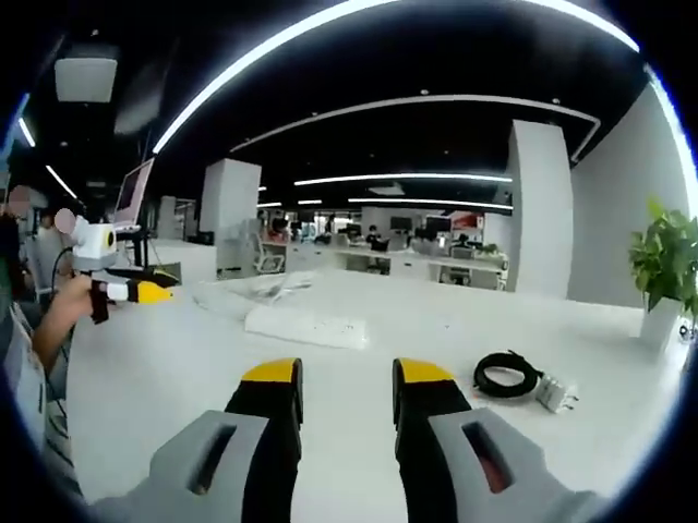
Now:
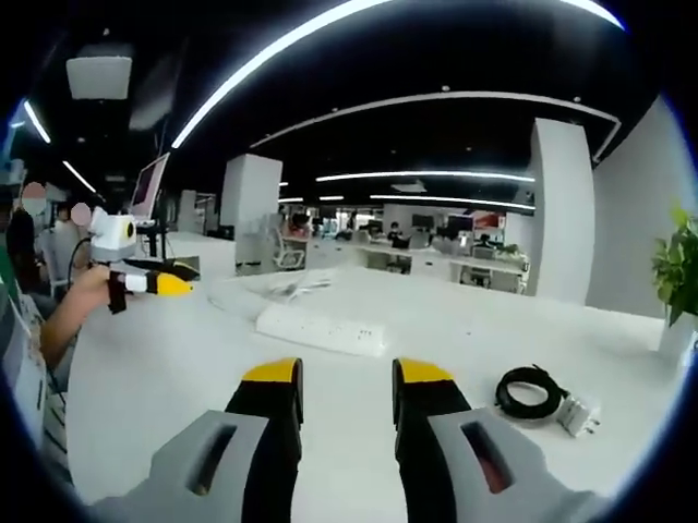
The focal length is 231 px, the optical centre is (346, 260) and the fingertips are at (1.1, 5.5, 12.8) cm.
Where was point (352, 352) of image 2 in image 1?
[337, 345]
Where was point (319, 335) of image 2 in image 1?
[305, 331]
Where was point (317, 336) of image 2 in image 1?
[304, 332]
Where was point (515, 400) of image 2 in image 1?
[492, 381]
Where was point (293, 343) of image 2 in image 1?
[282, 340]
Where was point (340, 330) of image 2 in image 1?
[325, 326]
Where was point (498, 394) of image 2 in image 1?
[476, 378]
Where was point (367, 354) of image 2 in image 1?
[350, 346]
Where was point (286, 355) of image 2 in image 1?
[285, 356]
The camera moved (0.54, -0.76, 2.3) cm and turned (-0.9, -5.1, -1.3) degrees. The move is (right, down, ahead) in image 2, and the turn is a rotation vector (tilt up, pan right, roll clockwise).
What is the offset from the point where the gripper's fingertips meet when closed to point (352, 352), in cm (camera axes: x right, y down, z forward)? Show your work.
Same point in image 1: (337, 345)
Lens distortion: too large to triangulate
Estimated depth ≈ 32.3 cm
Right of the camera ≈ 0.9 cm
Down from the camera ≈ 13.7 cm
From the fingertips = (right, down, depth) - fingertips = (0.9, 13.7, 32.3) - (1.1, 5.5, 12.8) = (-0.2, 8.2, 19.5) cm
Between the fingers? no
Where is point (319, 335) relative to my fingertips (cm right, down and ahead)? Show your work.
Same point in image 1: (305, 331)
Lens distortion: small
Corrected for the turn = (305, 331) rotated by (0.9, 5.1, 1.3) degrees = (325, 326)
Shift in y = 326 - 335 = -9 px, too small to triangulate
Estimated depth ≈ 33.8 cm
Right of the camera ≈ -4.3 cm
Down from the camera ≈ 11.5 cm
From the fingertips = (right, down, depth) - fingertips = (-4.3, 11.5, 33.8) - (1.1, 5.5, 12.8) = (-5.4, 6.0, 21.0) cm
Between the fingers? no
